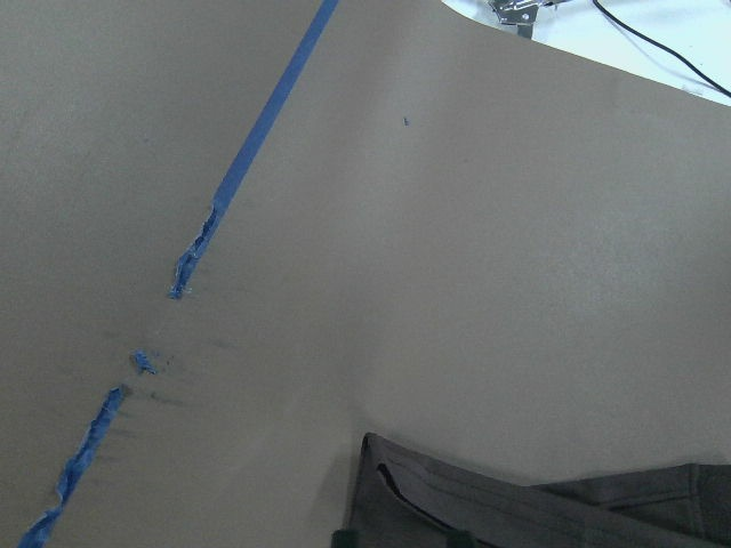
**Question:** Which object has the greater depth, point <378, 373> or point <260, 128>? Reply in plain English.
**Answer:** My answer is point <260, 128>.

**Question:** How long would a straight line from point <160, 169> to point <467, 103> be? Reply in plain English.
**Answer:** Roughly 191 mm in a straight line.

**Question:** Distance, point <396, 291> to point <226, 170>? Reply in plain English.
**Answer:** It's about 119 mm.

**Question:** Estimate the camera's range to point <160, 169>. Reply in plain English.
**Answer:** 298 mm or so.

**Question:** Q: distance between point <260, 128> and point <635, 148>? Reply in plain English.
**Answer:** About 235 mm, straight-line.

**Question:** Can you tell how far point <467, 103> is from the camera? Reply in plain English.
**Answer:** Estimated at 339 mm.

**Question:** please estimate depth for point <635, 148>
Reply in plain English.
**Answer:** Around 338 mm.

